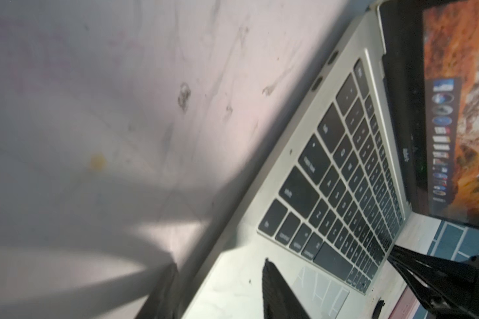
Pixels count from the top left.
In the wrist image, what vertical offset does the laptop at x=414, y=131 have from the end effector's pointing axis?
1: 2.2 centimetres up
2: 2.2 centimetres down
=> 1
remaining TCP advance to the laptop at x=414, y=131?
1: 30.0 centimetres
2: 12.8 centimetres
3: 19.6 centimetres
4: 8.4 centimetres
=> 4
If the gripper were to line up with the laptop at x=414, y=131, would it shift left or right?
1: left
2: right
=> 2
